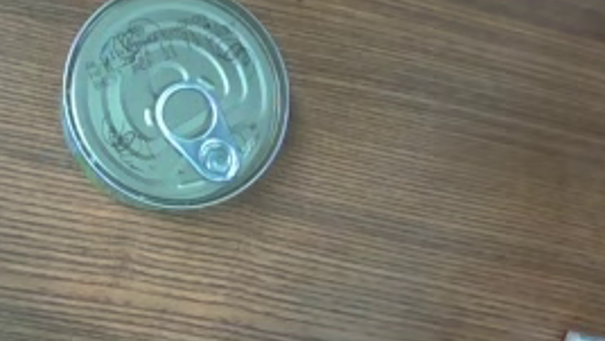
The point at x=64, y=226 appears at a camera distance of 249mm.
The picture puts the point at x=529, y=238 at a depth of 318mm.
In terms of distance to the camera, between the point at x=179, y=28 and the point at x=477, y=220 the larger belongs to the point at x=477, y=220.
